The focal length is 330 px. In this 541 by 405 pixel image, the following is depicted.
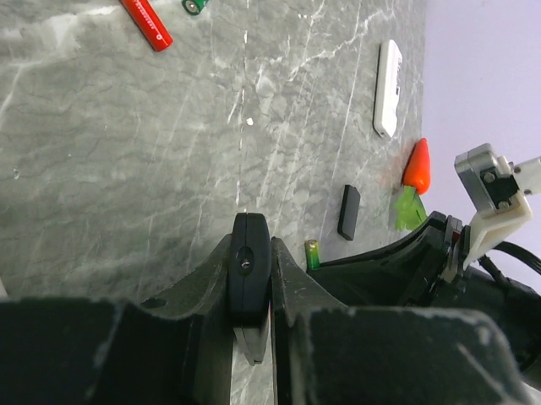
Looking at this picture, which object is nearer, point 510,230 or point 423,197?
point 510,230

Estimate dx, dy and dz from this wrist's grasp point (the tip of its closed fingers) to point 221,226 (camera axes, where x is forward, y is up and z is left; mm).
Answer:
(60, 4, 24)

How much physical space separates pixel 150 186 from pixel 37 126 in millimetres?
54

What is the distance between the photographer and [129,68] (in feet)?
0.507

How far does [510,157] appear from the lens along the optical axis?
646 millimetres

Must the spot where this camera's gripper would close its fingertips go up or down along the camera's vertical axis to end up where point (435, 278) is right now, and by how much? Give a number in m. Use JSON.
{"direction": "down", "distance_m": 0.032}

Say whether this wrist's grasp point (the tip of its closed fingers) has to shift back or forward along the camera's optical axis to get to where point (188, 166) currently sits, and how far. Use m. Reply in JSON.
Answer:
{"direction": "forward", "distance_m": 0.036}

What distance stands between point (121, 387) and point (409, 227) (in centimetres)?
53.5

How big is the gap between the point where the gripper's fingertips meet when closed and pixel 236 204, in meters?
0.075

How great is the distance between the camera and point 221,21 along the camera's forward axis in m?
0.204

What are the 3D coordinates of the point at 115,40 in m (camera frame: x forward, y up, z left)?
(0.148, 0.075, 0.070)

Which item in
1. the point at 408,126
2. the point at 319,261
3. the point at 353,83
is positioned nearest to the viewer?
the point at 319,261

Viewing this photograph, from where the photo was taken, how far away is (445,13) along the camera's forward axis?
72.4cm

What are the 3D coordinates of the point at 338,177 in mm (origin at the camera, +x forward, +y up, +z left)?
(355, 29, -74)

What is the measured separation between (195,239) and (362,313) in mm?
166

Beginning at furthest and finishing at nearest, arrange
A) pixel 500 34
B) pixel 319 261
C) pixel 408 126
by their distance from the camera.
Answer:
pixel 500 34
pixel 408 126
pixel 319 261

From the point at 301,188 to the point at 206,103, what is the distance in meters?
0.124

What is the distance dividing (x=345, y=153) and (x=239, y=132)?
7.14 inches

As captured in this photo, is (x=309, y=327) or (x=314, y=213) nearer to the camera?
(x=309, y=327)

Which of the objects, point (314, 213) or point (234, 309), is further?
point (314, 213)

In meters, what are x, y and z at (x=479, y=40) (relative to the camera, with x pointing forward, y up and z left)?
(0.685, 0.344, -0.440)

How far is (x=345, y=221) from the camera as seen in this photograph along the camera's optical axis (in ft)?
1.187

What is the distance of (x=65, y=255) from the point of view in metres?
0.134

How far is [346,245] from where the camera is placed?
1.243 ft

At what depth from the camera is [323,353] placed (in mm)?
31

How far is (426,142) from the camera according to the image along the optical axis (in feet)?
2.180

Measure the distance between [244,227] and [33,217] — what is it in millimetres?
82
